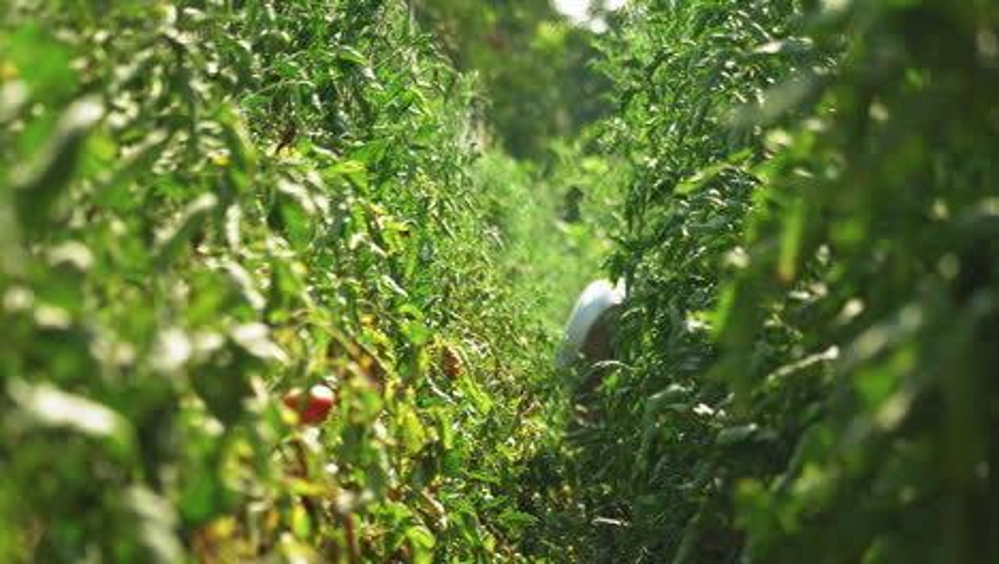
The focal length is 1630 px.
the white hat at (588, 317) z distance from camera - 15.8 feet
